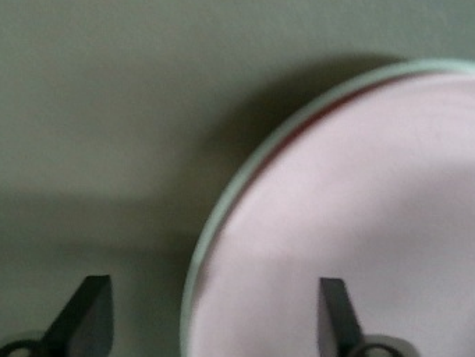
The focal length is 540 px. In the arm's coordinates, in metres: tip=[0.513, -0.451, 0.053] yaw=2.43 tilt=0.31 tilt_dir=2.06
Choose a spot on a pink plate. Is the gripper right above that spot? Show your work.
Pink plate: pixel (457, 194)
Going straight down, the gripper lands at: (198, 292)
Error right in the image ≈ 0.108 m
Error up in the image ≈ 0.020 m
Image right, in the arm's axes = (cos(yaw), sin(yaw)) = (cos(2.43), sin(2.43)) = (-0.757, 0.653)
Image up, in the arm's axes = (-sin(yaw), cos(yaw)) = (-0.653, -0.757)
Move = error right * image right + error up * image up = 0.108 * (-0.757, 0.653) + 0.020 * (-0.653, -0.757) = (-0.095, 0.055) m
New position = tip + move = (0.513, -0.451) + (-0.095, 0.055) = (0.418, -0.396) m
Length of the move = sqrt((-0.095)^2 + 0.055^2) = 0.110 m
Lined up (within 0.02 m)? 0.110 >= 0.02, so no
